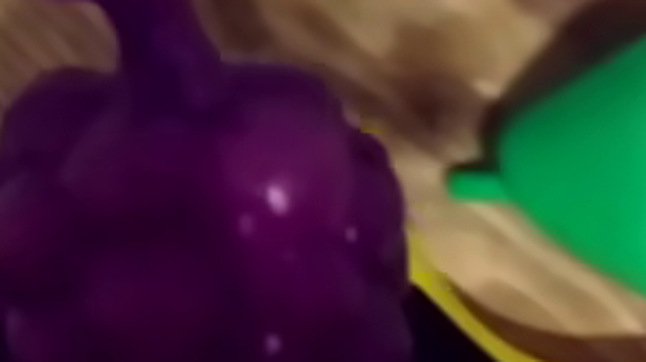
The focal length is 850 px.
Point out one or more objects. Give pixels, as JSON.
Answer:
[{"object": "grapes", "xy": [195, 260]}]

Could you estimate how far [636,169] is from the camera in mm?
168

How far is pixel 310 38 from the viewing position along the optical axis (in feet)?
0.67

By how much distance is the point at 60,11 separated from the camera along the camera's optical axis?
0.648 feet

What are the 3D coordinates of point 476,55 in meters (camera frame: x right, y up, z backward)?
(0.038, 0.030, -0.206)

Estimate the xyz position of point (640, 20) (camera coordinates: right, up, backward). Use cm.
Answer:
(8.2, 3.9, -20.3)

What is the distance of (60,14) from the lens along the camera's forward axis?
7.79 inches

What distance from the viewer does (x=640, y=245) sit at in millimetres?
171

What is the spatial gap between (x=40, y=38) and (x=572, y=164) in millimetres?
130

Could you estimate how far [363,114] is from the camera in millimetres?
210

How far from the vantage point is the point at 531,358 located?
21.4 centimetres

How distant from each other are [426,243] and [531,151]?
0.04 meters

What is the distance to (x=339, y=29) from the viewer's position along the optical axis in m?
0.20

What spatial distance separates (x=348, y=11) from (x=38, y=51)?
77 millimetres
